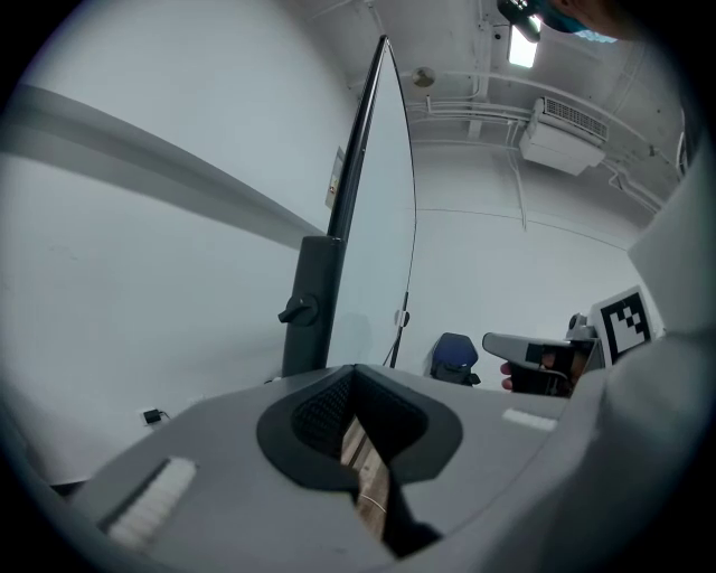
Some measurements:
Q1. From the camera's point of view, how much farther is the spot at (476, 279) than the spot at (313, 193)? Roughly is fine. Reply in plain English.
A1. Around 2 feet deeper.

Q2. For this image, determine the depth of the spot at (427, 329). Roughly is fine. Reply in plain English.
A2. The camera is 6 feet from the spot at (427, 329).

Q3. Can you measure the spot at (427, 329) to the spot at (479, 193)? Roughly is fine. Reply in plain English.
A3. Roughly 5 feet.

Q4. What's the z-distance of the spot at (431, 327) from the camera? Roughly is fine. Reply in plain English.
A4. I'd say 5 feet.

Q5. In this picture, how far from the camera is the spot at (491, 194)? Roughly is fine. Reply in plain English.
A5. Roughly 5 feet.

